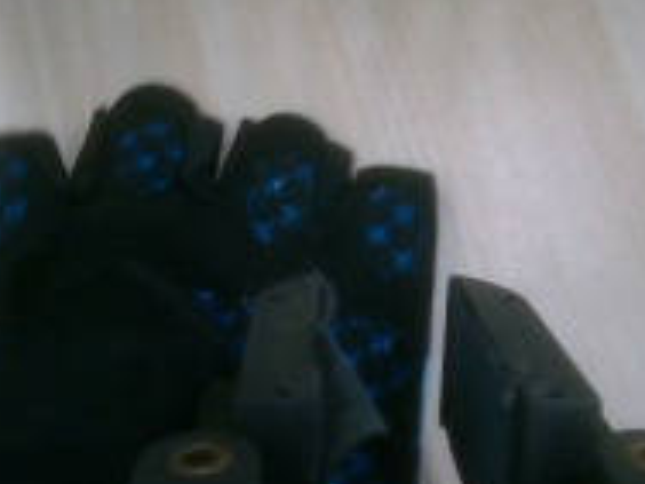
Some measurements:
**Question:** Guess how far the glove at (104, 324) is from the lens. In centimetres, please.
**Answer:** It's roughly 12.6 cm from the lens.

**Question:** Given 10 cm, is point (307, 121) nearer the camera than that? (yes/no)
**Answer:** No

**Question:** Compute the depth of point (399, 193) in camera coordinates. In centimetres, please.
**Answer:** It's 13.9 cm away.

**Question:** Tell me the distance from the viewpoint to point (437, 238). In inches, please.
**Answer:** Maybe 5.7 in.

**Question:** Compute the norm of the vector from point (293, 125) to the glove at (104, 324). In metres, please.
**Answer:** Approximately 0.053 m.

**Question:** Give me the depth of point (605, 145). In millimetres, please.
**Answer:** 149 mm or so.

